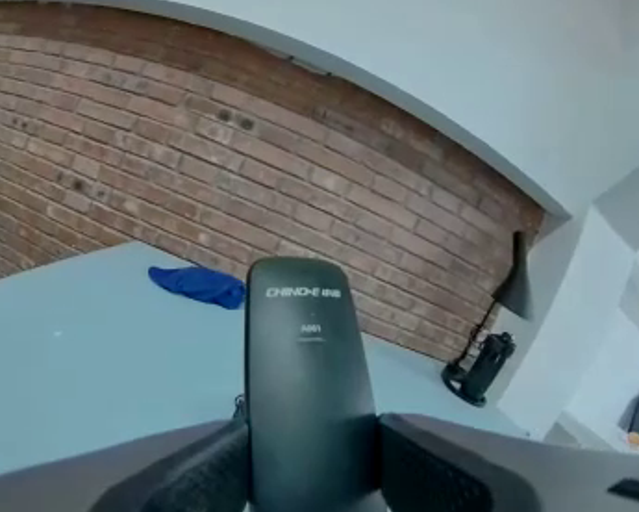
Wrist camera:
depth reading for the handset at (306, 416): 8 centimetres
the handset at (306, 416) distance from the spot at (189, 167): 82 centimetres
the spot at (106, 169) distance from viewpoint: 71 centimetres
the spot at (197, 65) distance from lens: 70 centimetres
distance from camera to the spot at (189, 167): 74 centimetres
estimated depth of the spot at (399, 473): 7 centimetres
